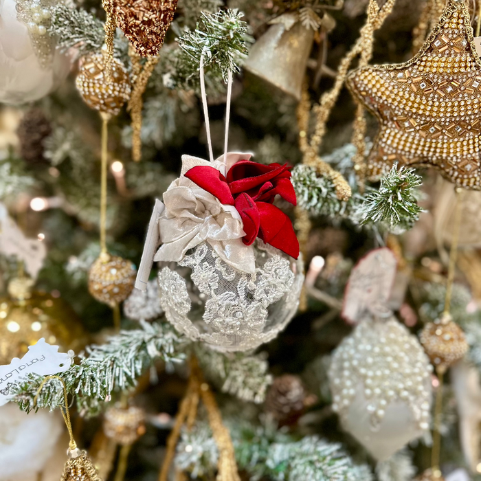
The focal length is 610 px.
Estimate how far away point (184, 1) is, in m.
0.39
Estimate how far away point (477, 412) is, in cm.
54.5
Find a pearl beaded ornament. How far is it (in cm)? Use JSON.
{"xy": [382, 386], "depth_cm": 41.5}
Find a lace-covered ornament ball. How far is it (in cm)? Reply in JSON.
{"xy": [231, 297], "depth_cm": 34.2}
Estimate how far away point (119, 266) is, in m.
0.41
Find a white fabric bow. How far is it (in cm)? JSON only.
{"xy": [202, 219], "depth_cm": 34.6}
